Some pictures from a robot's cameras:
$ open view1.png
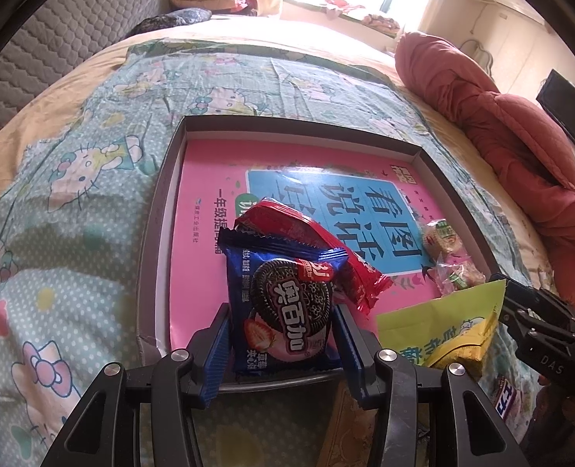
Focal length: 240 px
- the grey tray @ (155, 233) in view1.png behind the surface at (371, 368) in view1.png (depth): 6 cm
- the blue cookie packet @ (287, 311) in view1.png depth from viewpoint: 10 cm
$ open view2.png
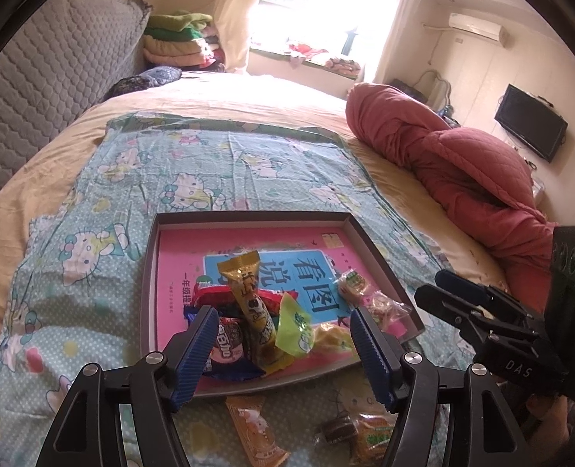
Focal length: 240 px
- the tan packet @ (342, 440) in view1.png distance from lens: 9 cm
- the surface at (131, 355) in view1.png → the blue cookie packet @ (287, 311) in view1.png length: 9 cm
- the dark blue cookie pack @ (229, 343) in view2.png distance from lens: 19 cm
